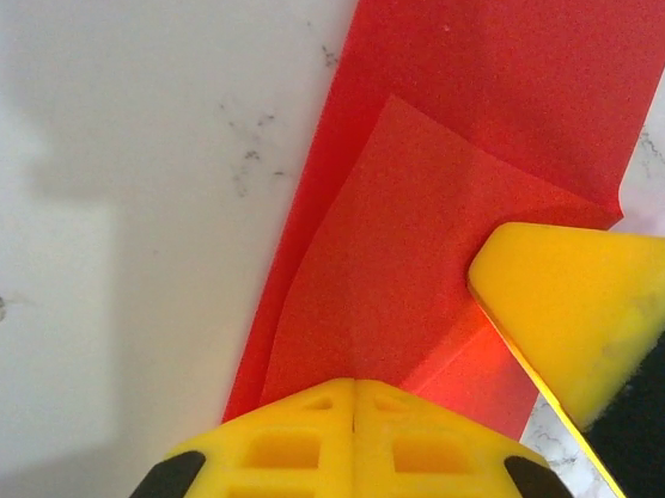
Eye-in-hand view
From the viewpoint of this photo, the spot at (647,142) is 13.0 centimetres away.
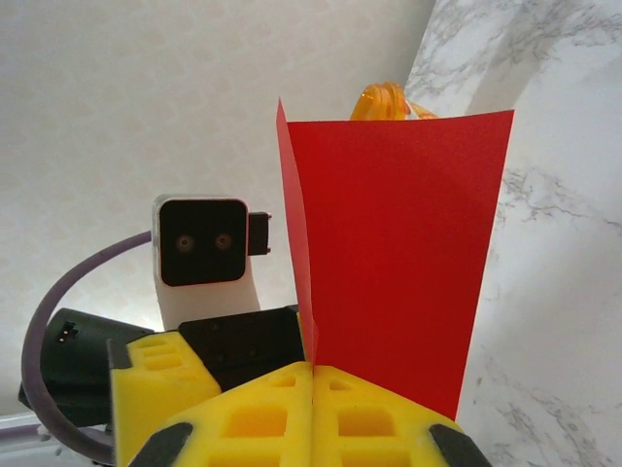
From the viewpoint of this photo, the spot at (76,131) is 56.7 centimetres away.
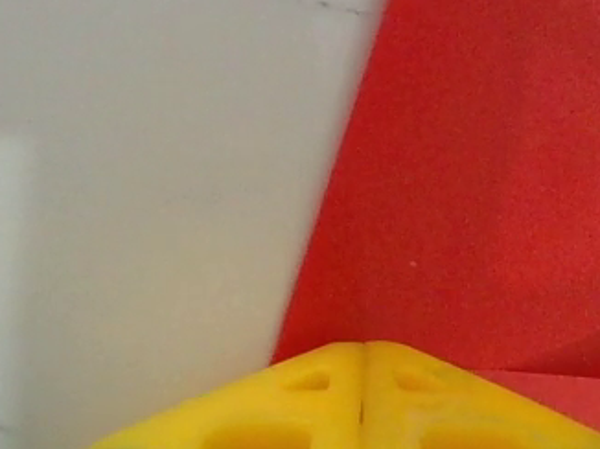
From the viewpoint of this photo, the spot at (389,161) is 9.0 centimetres away.
